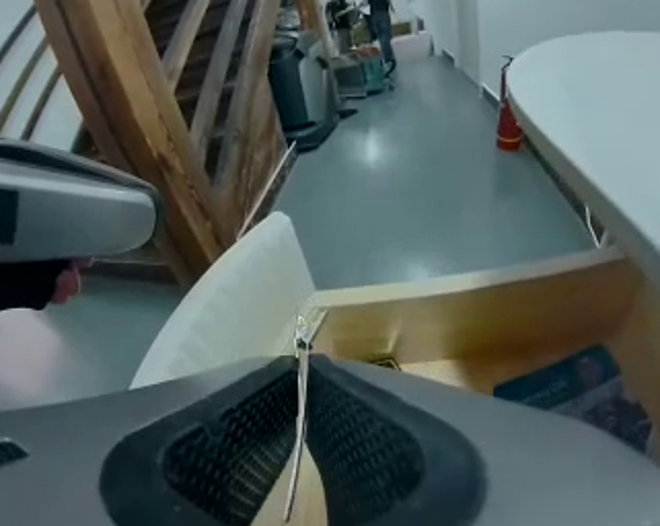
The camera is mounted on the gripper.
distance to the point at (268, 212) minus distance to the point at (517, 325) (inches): 51
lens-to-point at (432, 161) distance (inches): 63
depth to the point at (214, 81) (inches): 35
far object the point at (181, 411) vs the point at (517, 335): point at (517, 335)
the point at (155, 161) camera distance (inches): 23
